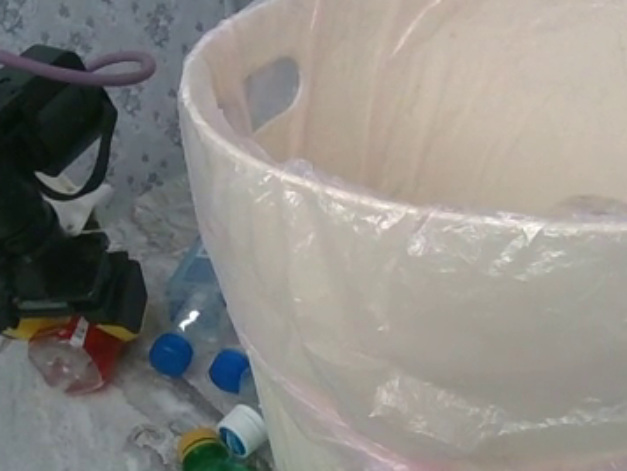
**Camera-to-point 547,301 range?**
Approximately 16.4cm.

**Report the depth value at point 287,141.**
Approximately 36.5cm.

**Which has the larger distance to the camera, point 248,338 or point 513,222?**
Point 248,338.

